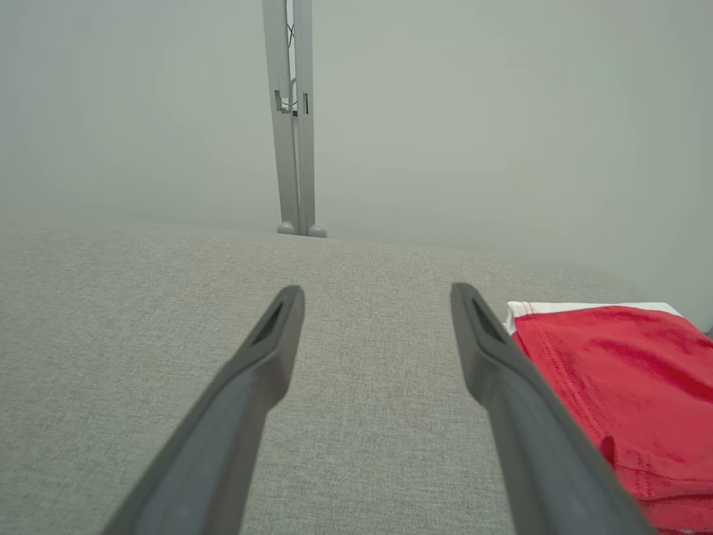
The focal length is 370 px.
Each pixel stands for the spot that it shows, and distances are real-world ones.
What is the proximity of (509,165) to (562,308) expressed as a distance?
0.472 m

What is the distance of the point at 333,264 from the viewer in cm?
43.0

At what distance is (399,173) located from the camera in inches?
28.26

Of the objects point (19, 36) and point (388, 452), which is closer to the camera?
point (388, 452)

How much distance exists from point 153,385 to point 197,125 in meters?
0.602

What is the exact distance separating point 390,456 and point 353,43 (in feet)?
2.045

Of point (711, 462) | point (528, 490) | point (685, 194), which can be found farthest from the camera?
point (685, 194)

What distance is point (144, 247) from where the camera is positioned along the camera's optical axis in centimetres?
44.3

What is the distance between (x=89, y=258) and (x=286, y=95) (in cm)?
43.4

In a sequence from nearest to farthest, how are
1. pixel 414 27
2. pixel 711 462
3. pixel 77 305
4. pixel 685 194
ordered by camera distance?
pixel 711 462 < pixel 77 305 < pixel 414 27 < pixel 685 194

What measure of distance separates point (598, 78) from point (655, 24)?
103mm

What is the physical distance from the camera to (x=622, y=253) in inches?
29.18

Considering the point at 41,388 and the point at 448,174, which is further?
the point at 448,174

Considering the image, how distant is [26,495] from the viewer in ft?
0.687

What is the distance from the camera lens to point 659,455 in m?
0.191

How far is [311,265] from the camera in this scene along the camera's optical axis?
423 mm

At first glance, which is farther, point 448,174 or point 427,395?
point 448,174

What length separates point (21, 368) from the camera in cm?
27.9

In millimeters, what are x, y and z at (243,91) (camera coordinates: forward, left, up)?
(677, 210, 326)

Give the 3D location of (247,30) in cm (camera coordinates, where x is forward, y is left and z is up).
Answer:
(62.1, 18.6, 40.7)

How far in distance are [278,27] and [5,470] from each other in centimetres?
66.7

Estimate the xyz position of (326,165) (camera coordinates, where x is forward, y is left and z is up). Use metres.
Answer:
(0.731, 0.060, 0.204)

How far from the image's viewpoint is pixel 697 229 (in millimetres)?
692
